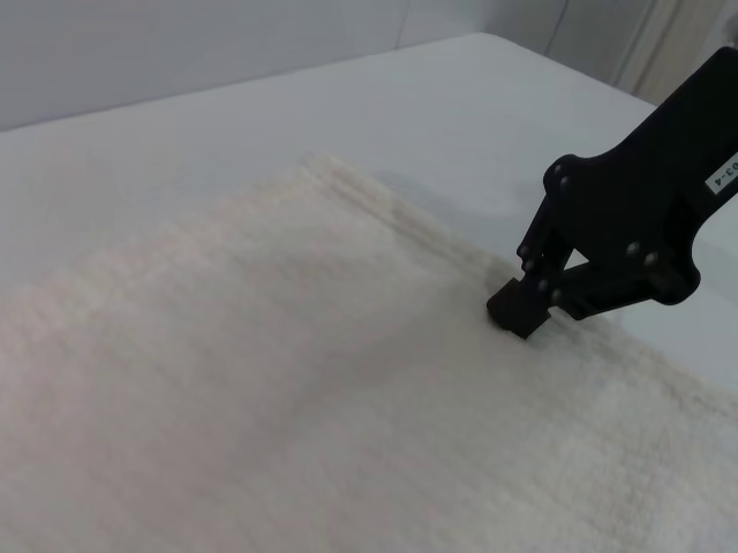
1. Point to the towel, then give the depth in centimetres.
(232, 403), 24.7 cm
